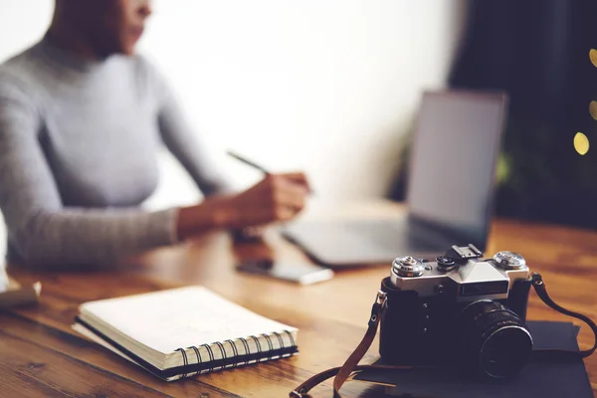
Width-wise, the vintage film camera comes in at 0.13m.
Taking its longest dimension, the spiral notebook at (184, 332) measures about 0.21m.
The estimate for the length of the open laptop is 0.31m.
